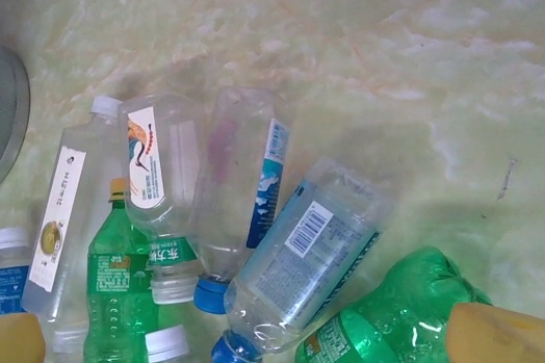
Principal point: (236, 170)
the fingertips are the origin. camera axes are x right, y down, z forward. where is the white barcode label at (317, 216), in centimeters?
[4.7, -0.9, 15.0]
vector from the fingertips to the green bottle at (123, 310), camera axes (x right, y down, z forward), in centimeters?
[-8.8, 7.1, 21.8]
